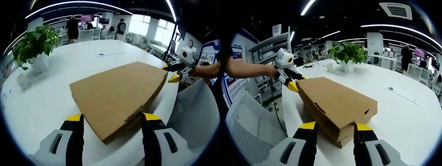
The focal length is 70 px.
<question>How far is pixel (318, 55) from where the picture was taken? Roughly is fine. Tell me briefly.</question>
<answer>Roughly 5.2 m from the viewpoint.</answer>
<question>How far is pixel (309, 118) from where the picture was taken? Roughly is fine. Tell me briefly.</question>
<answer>Roughly 0.3 m from the viewpoint.</answer>
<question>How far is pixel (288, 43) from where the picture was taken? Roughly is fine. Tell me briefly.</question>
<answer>Roughly 1.5 m from the viewpoint.</answer>
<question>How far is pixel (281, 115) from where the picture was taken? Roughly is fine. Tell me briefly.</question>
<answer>Roughly 1.2 m from the viewpoint.</answer>
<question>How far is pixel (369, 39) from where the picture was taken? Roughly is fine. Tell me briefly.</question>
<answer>Roughly 4.0 m from the viewpoint.</answer>
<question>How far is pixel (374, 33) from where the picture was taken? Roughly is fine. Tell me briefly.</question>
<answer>Roughly 3.6 m from the viewpoint.</answer>
